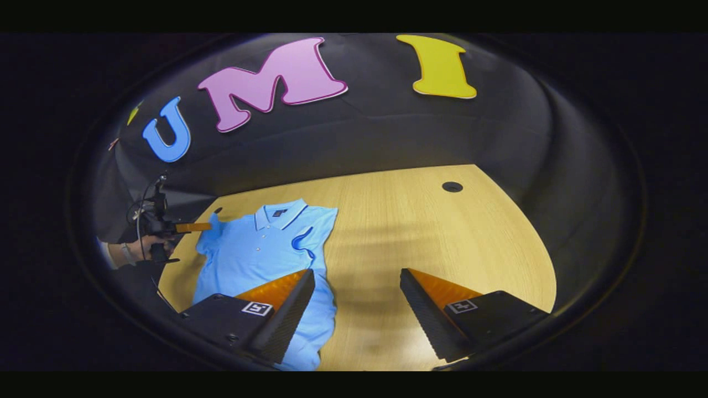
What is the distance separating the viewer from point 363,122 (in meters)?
0.384

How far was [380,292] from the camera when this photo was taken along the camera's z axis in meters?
0.237

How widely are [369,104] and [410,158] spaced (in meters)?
0.238

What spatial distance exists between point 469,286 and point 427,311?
207mm

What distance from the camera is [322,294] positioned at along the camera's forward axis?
0.247 metres

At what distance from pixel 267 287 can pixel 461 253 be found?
30.7 centimetres

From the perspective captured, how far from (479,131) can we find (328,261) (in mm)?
619

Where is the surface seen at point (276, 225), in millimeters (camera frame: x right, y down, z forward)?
(-208, 39, 410)

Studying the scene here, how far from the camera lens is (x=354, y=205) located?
425mm

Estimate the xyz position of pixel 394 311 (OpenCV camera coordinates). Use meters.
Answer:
(0.061, 0.172, 0.205)

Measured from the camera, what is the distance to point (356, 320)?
0.668 feet

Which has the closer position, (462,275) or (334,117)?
(462,275)

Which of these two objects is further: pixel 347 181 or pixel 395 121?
pixel 347 181

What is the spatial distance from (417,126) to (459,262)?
0.404 metres

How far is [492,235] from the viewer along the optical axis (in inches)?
10.11

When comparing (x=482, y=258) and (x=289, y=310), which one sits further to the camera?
(x=482, y=258)

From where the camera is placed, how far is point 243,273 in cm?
29.7

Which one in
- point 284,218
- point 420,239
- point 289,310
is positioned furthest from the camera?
point 284,218

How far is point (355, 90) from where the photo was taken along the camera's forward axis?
0.297m

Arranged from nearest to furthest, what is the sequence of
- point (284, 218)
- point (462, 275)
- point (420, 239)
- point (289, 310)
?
1. point (289, 310)
2. point (462, 275)
3. point (420, 239)
4. point (284, 218)

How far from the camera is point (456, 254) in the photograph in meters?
0.256

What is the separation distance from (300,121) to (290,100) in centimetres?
8.2

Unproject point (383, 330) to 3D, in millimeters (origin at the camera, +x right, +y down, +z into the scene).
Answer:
(43, 200, 180)
